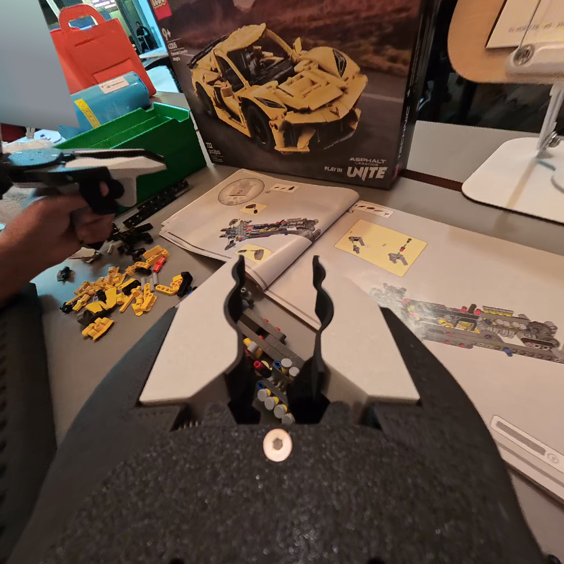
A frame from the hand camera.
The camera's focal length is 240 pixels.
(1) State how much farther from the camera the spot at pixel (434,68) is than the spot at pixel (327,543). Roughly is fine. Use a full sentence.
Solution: With the spot at pixel (327,543) set to zero depth, the spot at pixel (434,68) sits at 140 centimetres.
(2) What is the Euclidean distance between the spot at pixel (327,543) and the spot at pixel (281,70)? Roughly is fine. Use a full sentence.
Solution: Between the spot at pixel (327,543) and the spot at pixel (281,70), the distance is 41 centimetres.
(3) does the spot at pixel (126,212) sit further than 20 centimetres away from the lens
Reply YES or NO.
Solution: YES.
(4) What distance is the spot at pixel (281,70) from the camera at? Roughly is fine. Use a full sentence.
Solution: The distance between the lens and the spot at pixel (281,70) is 30 centimetres.
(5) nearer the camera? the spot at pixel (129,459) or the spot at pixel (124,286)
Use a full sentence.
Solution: From the camera's viewpoint, the closer of the spot at pixel (129,459) and the spot at pixel (124,286) is the spot at pixel (129,459).
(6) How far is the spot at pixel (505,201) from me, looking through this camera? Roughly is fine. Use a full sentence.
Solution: The camera is separated from the spot at pixel (505,201) by 27 centimetres.
